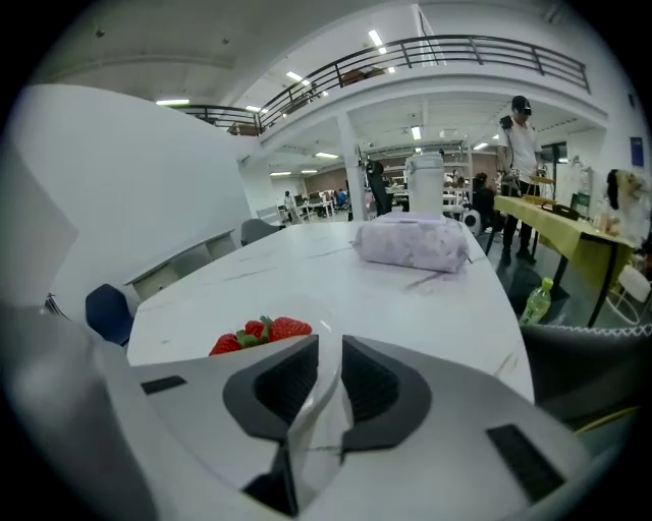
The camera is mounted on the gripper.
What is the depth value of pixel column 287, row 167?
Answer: About 501.2 cm.
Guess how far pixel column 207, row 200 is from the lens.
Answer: About 142.5 cm.
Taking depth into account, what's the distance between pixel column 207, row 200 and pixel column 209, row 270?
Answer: About 161.5 cm.
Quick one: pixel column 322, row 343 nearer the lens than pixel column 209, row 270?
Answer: Yep.
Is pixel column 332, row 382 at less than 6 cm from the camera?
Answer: Nope.
